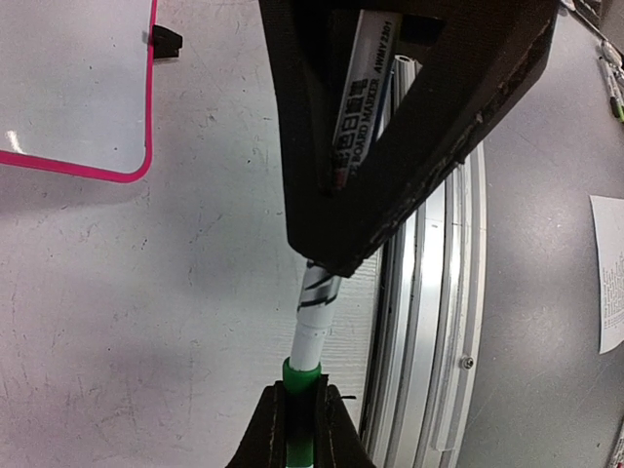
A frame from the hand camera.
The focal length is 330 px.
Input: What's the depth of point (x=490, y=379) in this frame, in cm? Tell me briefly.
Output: Depth: 25.6 cm.
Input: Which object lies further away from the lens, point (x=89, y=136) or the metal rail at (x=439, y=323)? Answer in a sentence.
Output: The metal rail at (x=439, y=323) is more distant.
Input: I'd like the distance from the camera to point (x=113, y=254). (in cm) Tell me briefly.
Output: 22.3 cm, roughly.
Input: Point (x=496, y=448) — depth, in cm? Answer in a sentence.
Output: That's 24.6 cm.
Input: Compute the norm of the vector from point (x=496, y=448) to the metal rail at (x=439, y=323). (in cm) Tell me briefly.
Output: Just about 16.4 cm.
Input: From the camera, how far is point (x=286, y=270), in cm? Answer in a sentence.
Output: That's 24.8 cm.
